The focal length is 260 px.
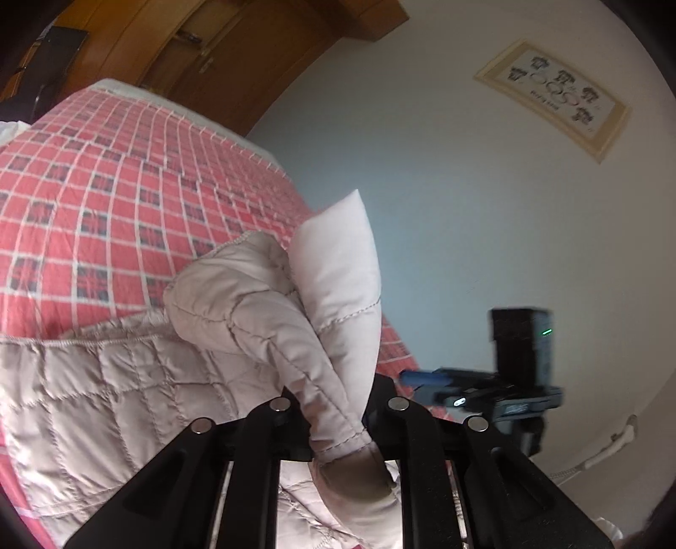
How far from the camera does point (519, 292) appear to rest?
911 millimetres

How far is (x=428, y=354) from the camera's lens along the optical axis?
3.638ft

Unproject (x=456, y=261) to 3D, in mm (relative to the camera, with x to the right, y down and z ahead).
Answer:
(526, -123, 1077)

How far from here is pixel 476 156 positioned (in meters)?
1.045

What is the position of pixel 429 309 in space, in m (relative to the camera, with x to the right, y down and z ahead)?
(0.409, 0.093, 1.125)

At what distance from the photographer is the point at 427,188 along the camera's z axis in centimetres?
117.1

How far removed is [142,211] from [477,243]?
1.176m

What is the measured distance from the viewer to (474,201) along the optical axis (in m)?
1.046

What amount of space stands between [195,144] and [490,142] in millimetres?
1302

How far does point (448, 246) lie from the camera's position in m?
1.100

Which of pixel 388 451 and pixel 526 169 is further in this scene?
pixel 526 169

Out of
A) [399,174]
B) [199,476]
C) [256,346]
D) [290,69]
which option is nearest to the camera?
[199,476]

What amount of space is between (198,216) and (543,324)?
0.513 metres

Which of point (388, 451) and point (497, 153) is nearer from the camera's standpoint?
point (388, 451)

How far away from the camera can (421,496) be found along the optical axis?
0.043 meters

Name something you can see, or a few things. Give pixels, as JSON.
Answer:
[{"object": "jacket", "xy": [127, 380]}]

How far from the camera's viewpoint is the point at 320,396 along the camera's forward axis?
8.2 cm

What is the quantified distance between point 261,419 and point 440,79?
1875 mm
